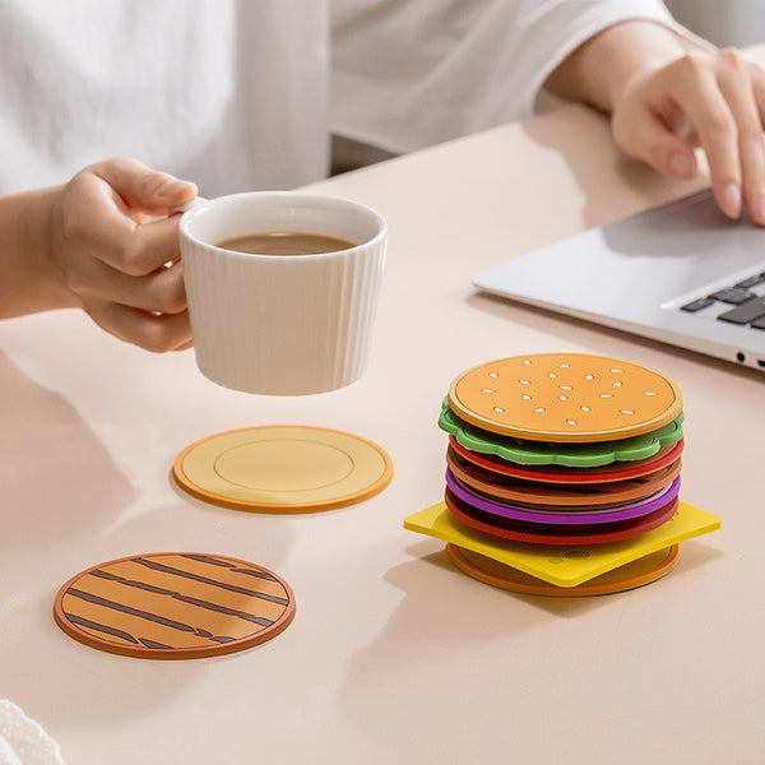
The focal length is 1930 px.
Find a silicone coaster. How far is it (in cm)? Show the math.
Position in the image: (557, 556)
Edges: (404, 525), (718, 528)
Size in the image = √((718 − 404)² + (528 − 525)²) = 314 px
Real size ≈ 13.4 cm
Distance = focal length × real size ÷ size in the image = 1930 × 13.4 ÷ 314 = 82.4 cm
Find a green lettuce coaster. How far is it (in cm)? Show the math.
Position in the image: (559, 451)
Edges: (439, 426), (676, 441)
Size in the image = √((676 − 439)² + (441 − 426)²) = 237 px
Real size ≈ 9.9 cm
Distance = focal length × real size ÷ size in the image = 1930 × 9.9 ÷ 237 = 80.6 cm
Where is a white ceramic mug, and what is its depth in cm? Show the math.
Position in the image: (282, 291)
Edges: (254, 191), (313, 390)
Size in the image = √((313 − 254)² + (390 − 191)²) = 208 px
Real size ≈ 9.3 cm
Distance = focal length × real size ÷ size in the image = 1930 × 9.3 ÷ 208 = 86.3 cm
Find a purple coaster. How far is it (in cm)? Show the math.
Position in the image: (566, 514)
Edges: (449, 488), (663, 506)
Size in the image = √((663 − 449)² + (506 − 488)²) = 215 px
Real size ≈ 9.1 cm
Distance = focal length × real size ÷ size in the image = 1930 × 9.1 ÷ 215 = 81.7 cm
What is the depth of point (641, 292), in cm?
113.4
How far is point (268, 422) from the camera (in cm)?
98.3
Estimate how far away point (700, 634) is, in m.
0.787
